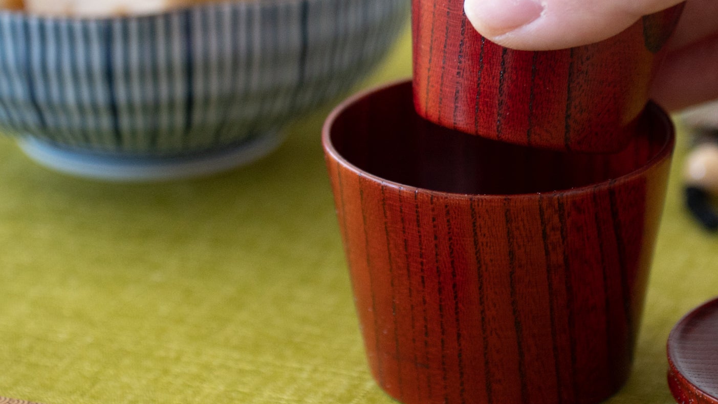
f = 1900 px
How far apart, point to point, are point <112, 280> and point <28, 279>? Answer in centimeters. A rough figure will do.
Looks like 2 cm.
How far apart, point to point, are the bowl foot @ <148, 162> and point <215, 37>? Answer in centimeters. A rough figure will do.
Looks like 5 cm.
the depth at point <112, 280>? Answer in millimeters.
Its depth is about 406 mm.
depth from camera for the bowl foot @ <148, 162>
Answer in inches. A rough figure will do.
18 in from the camera.
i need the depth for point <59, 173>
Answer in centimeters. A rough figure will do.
Approximately 46 cm.
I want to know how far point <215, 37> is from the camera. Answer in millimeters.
It's about 414 mm away.
